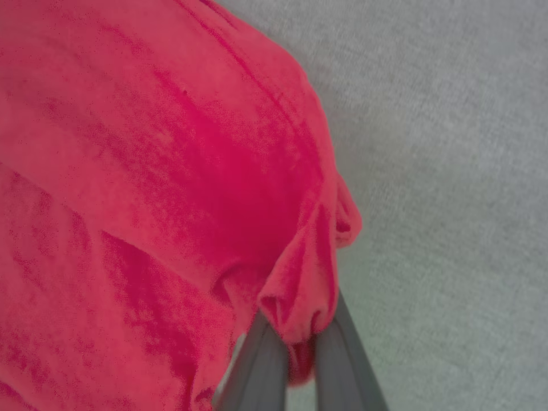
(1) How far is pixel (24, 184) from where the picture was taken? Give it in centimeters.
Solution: ~14.9 cm
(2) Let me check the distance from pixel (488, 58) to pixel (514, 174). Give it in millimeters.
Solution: ~63 mm
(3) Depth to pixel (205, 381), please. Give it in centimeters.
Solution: ~13.6 cm
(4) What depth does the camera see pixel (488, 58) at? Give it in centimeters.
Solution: ~13.7 cm
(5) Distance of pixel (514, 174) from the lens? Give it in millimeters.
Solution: ~134 mm
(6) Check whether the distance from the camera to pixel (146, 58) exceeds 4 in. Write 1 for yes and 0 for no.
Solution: 1
